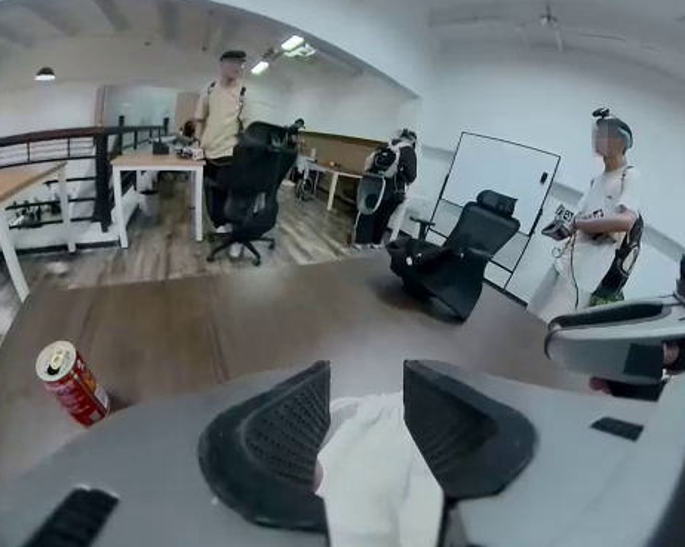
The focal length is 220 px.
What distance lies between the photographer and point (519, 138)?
1.767 meters

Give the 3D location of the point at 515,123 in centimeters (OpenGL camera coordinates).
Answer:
(192.7, 167.4, -174.7)

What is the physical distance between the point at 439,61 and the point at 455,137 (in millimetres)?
1274

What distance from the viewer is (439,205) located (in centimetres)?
265.6

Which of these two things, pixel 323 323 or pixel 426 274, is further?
pixel 426 274

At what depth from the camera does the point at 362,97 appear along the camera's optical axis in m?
3.456

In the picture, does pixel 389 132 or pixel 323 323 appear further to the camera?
pixel 389 132

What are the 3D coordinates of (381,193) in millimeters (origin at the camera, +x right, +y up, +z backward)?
(406, 843, -2221)

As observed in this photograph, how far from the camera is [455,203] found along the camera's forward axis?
2433 mm

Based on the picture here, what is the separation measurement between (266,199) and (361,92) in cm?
352.6

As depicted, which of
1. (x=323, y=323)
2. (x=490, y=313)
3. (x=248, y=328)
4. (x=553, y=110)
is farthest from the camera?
(x=553, y=110)

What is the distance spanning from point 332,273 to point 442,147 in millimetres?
2923

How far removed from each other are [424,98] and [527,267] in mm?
2634

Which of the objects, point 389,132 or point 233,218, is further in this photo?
point 389,132

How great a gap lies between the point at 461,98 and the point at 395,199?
1.712 metres

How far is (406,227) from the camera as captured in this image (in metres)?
3.366

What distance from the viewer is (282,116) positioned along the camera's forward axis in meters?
5.475

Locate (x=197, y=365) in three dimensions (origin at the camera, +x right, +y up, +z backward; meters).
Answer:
(-0.197, -0.127, -0.273)

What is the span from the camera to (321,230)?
115.25 inches

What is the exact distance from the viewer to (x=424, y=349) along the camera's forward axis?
39.1cm

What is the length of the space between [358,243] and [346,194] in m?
1.924

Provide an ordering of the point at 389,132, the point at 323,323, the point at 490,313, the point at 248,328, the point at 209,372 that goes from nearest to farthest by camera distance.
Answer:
1. the point at 209,372
2. the point at 248,328
3. the point at 323,323
4. the point at 490,313
5. the point at 389,132

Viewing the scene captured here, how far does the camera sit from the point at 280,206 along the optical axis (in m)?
3.459
